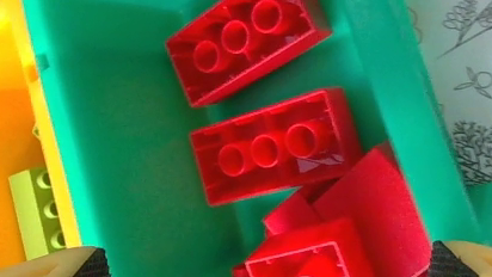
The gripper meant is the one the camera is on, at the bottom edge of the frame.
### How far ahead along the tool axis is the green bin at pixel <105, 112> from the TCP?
7.7cm.

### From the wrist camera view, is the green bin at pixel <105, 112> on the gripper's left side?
Yes.

